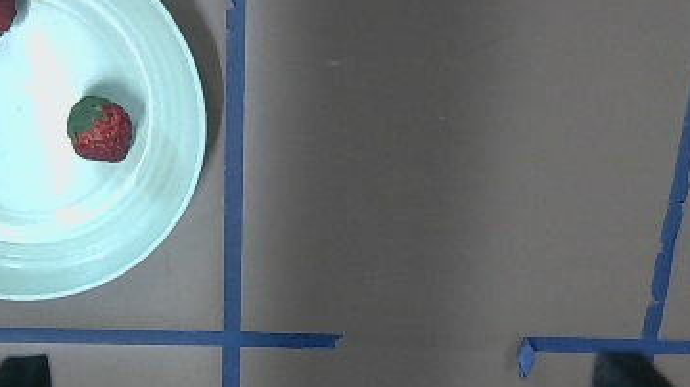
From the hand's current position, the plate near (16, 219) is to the left.
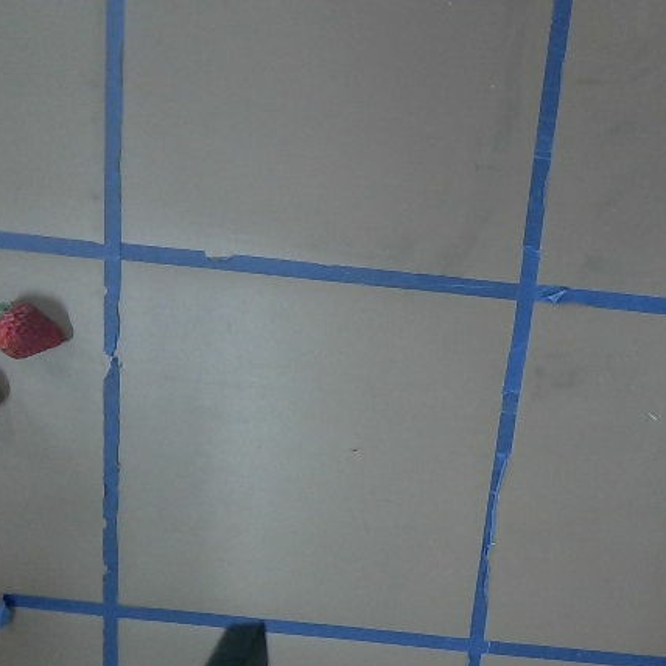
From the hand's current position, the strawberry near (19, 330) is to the left.
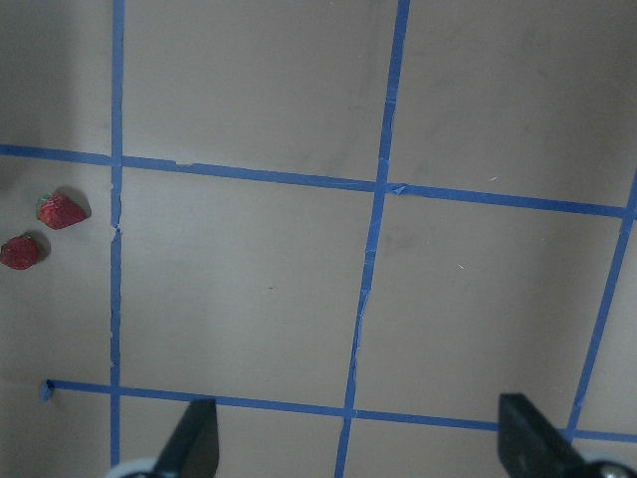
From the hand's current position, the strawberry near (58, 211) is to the left.
